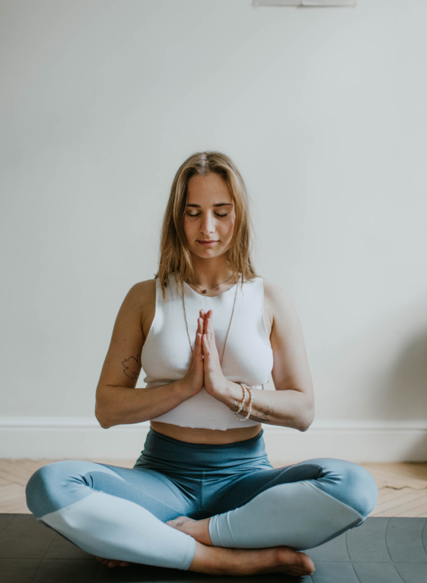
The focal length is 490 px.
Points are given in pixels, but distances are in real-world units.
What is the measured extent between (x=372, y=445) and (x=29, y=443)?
1.70 metres

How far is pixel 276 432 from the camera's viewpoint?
2.44m

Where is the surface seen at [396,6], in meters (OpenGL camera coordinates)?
(0.88, 1.38, -2.36)

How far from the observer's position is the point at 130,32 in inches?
93.2

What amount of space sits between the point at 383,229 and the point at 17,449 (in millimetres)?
2110

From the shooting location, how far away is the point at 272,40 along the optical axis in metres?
2.38

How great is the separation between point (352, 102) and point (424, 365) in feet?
4.47

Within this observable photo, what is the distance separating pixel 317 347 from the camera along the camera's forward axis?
2446mm

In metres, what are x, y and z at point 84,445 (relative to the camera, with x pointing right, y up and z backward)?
(-0.64, -0.76, -2.42)

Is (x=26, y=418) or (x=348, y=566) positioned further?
(x=26, y=418)

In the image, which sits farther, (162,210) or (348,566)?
(162,210)

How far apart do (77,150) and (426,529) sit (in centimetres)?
217

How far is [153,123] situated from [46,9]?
2.42 feet

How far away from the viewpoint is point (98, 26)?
2.36m

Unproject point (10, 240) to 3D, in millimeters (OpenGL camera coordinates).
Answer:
(-997, 251, -2401)

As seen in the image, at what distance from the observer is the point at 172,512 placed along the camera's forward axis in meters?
1.31

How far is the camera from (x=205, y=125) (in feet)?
7.90

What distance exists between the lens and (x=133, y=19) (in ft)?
7.75

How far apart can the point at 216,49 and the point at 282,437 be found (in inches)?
76.3

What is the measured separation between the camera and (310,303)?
245 centimetres
